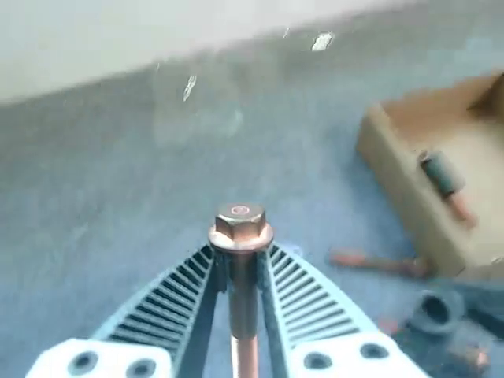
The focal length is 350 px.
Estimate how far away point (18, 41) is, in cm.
38.0
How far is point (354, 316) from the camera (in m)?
0.087
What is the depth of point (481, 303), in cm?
13.9
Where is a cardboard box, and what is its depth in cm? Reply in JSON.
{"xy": [457, 121], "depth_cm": 35.8}
